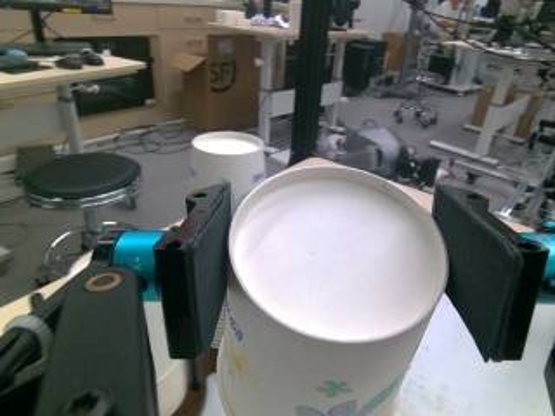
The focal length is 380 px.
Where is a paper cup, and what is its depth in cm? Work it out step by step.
Position in the image: (228, 160)
Edge pixels: (191, 171), (264, 171)
Apparent size = 264 - 191 = 73 px
Actual size ≈ 5.3 cm
Depth = focal length · actual size / apparent size = 380 · 5.3 / 73 = 27.6 cm
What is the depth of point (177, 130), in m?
2.692
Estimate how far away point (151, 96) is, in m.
2.625
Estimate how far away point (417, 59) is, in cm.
429.3
